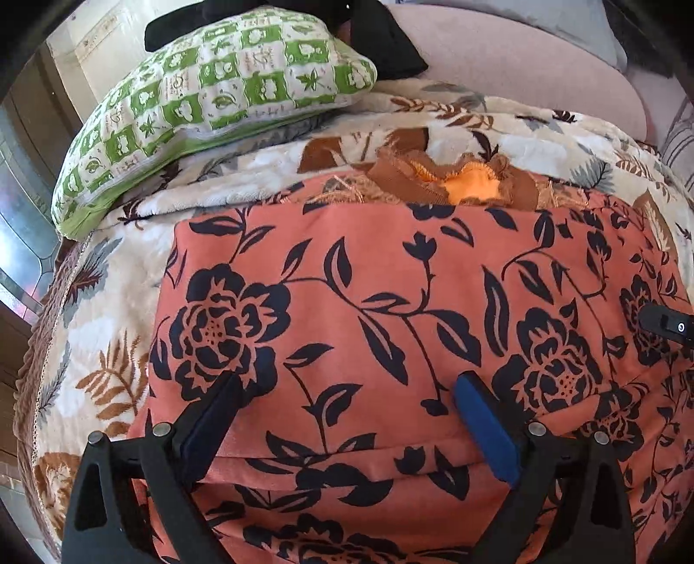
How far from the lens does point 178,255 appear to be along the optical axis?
14.6 cm

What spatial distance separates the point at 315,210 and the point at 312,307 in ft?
0.217

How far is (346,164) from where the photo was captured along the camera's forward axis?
0.723ft

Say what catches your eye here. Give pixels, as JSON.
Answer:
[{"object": "window", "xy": [18, 208]}, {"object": "leaf-patterned blanket", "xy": [109, 347]}]

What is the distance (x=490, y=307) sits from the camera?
0.395 ft

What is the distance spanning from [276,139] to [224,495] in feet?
1.133

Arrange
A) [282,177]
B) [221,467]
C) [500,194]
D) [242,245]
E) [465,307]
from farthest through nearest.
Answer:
[282,177] → [500,194] → [242,245] → [465,307] → [221,467]

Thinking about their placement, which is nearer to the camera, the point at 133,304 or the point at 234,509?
the point at 234,509

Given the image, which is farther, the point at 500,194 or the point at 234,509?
the point at 500,194

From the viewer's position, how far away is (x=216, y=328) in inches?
4.95

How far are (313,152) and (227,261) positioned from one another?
151mm

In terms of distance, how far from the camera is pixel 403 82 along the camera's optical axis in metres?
0.284

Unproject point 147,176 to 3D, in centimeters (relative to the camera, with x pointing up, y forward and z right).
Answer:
(15.8, 24.6, -25.7)

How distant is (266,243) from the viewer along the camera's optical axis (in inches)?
5.87

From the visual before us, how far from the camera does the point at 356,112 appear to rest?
29.4cm

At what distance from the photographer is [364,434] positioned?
0.098m

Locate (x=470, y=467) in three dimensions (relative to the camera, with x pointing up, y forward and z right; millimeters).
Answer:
(-72, 87, 53)

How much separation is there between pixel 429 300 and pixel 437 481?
0.085 m
